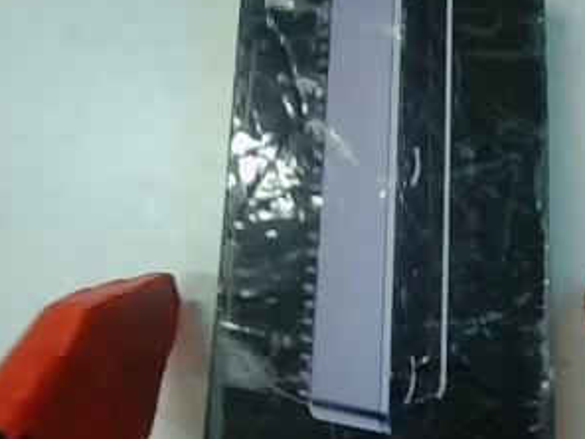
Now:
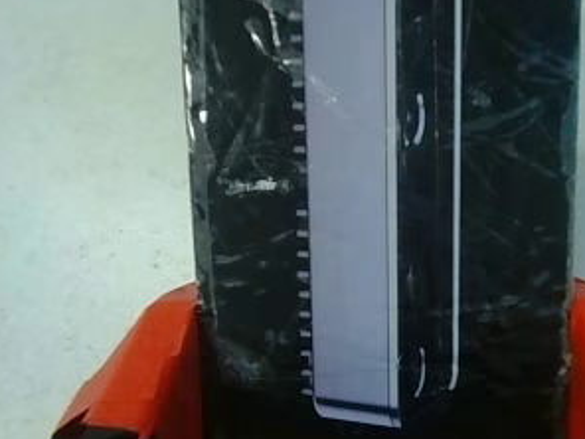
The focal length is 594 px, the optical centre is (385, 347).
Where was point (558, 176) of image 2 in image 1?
moved
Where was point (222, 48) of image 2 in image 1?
moved
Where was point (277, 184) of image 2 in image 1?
moved
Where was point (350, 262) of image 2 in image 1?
moved
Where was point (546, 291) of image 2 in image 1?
moved
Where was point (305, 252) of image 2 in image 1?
moved
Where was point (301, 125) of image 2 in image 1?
moved
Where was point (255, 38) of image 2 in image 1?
moved
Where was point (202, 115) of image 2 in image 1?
moved
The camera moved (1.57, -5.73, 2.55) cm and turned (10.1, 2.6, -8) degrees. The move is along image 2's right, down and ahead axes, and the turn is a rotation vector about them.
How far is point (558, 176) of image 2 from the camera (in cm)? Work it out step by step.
Same point in image 1: it moved, so can't triangulate
Depth ≈ 9.8 cm
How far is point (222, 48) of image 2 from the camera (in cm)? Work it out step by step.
Same point in image 1: it moved, so can't triangulate
Depth ≈ 9.7 cm
